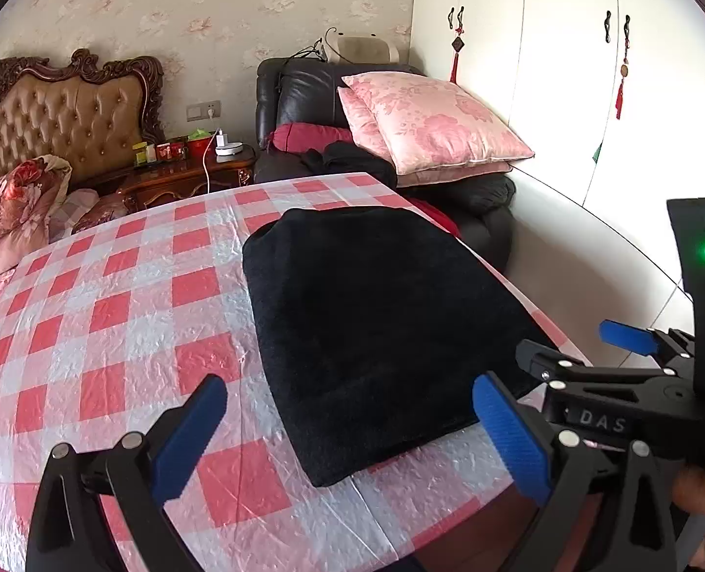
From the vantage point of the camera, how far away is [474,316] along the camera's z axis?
9.72 inches

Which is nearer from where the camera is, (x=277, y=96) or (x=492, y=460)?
(x=492, y=460)

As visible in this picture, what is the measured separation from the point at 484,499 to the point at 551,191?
1.01 meters

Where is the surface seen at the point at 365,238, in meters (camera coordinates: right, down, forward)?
(0.014, -0.052, 0.321)

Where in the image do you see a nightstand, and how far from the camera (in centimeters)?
(181,177), 97.2 centimeters

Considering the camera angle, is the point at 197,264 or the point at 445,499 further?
the point at 197,264

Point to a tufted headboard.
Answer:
[54,123]

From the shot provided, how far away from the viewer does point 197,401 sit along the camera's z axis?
8.5 cm

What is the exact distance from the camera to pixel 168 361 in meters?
0.23

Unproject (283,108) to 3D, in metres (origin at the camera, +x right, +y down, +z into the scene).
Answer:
(-0.292, -0.756, 1.086)

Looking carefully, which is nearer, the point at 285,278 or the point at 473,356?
the point at 473,356

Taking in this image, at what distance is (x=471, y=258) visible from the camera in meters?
0.30

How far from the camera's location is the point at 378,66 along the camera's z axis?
1.07 m

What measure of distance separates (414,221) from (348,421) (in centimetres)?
26.6

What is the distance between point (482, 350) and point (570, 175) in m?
0.90

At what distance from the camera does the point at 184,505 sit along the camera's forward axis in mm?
140

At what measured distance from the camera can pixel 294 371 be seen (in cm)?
19.5

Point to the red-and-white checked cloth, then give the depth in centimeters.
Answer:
(108, 337), 23.8 centimeters

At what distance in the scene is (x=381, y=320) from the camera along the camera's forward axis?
239 millimetres

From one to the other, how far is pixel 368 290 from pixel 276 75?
1272 millimetres
